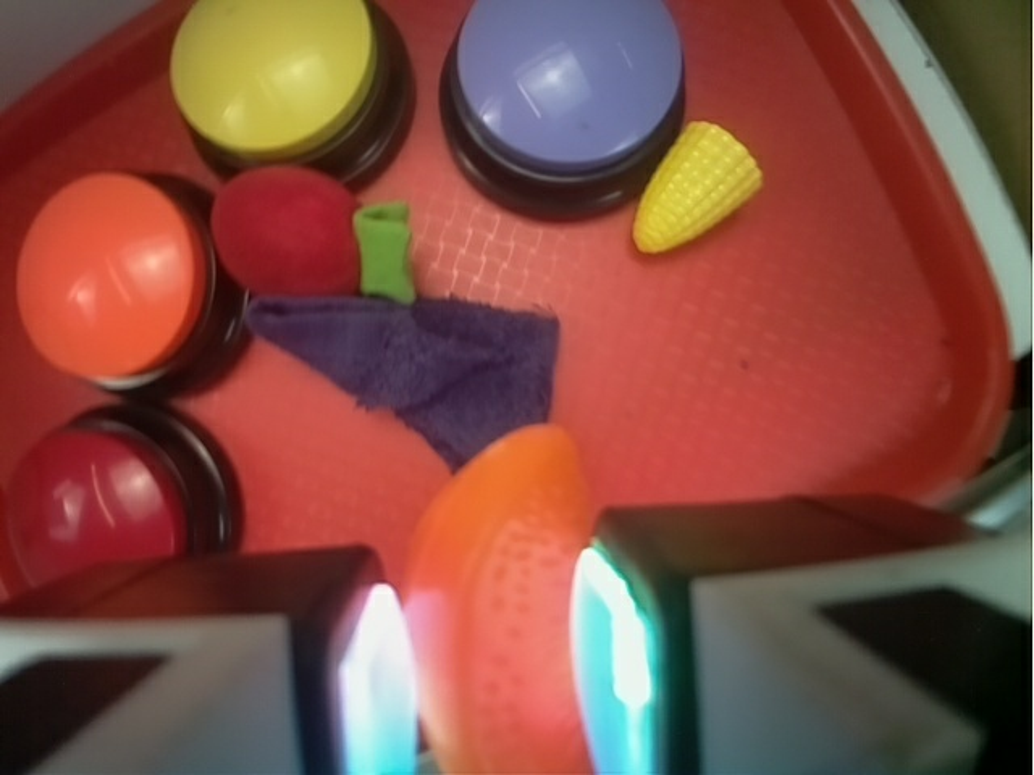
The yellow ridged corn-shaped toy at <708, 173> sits 17 cm from the camera.
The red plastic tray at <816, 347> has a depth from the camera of 20 cm.
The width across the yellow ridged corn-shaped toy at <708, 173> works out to 3 cm.
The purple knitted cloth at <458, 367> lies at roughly 17 cm from the camera.
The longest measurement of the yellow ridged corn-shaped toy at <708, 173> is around 4 cm.
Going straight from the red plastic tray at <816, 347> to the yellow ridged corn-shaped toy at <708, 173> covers 8 cm.
